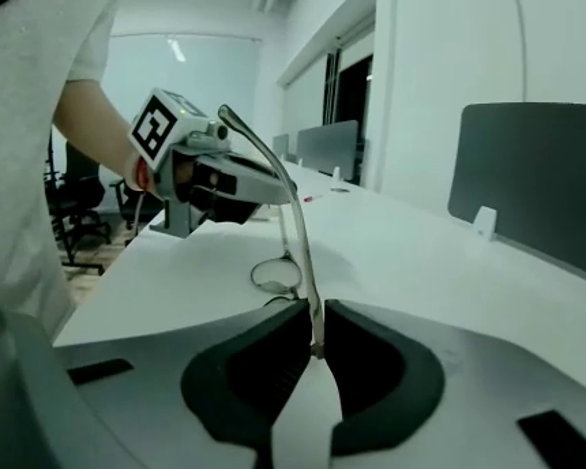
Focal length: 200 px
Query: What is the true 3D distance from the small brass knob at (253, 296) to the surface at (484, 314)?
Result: The camera can't see the small brass knob from here.
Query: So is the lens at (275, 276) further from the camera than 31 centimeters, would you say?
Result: no
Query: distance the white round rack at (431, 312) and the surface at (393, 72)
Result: I don't see the white round rack anywhere in the frame.
